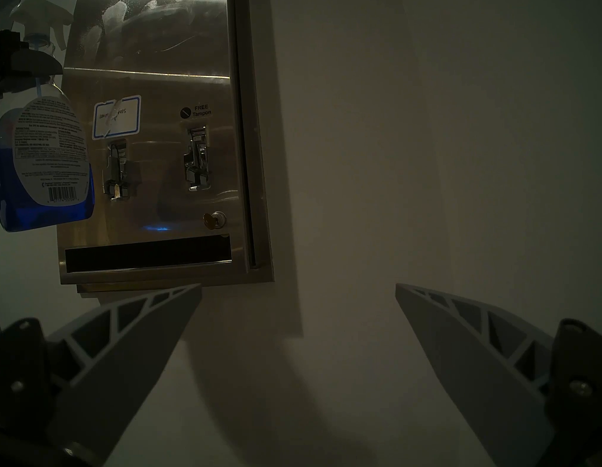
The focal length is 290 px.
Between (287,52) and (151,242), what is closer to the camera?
(151,242)

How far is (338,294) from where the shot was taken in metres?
0.407

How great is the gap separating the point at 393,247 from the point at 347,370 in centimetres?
18.5

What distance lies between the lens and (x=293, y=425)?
41.0 cm

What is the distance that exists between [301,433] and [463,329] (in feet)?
1.425

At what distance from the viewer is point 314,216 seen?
41.0 cm

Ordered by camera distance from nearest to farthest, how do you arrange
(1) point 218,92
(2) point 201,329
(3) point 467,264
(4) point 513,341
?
(4) point 513,341 → (1) point 218,92 → (3) point 467,264 → (2) point 201,329

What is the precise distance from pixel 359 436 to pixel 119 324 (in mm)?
444

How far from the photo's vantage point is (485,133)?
0.383 meters

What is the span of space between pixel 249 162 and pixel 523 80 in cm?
43.7

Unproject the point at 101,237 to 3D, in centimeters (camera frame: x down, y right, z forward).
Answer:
(0.9, -28.4, 38.4)

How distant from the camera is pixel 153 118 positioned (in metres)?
0.374

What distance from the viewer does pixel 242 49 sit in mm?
396

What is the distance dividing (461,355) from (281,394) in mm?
403

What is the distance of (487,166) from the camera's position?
1.258 ft

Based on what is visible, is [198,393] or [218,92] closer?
[218,92]

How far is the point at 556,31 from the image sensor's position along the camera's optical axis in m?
0.355

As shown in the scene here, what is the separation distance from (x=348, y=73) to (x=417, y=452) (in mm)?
576

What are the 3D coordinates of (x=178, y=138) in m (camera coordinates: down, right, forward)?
(-0.127, -0.166, 0.371)

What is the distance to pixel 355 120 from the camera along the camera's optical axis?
0.405 m

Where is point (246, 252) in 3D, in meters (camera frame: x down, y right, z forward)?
(0.024, -0.069, 0.365)

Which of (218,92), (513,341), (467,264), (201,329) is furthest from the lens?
(201,329)
